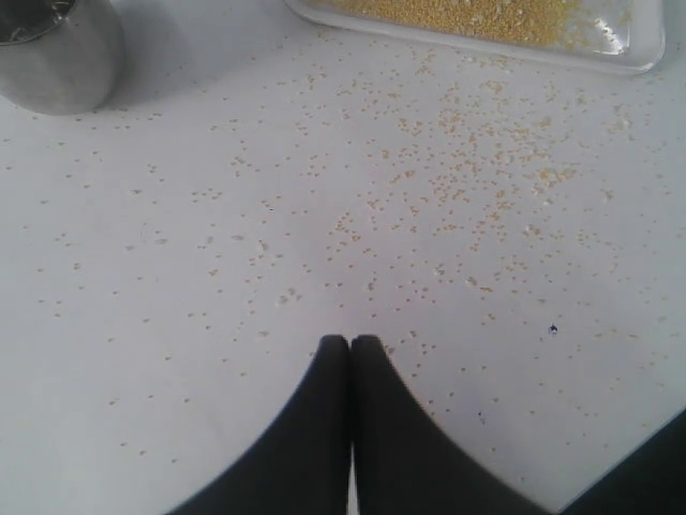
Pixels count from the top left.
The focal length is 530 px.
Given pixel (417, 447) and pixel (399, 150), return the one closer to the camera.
Pixel (417, 447).
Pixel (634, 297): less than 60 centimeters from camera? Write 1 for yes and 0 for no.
1
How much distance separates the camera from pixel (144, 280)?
28.3 centimeters.
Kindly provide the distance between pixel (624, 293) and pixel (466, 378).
10.9 centimeters.
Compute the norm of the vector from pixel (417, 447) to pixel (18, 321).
26.2 centimeters.
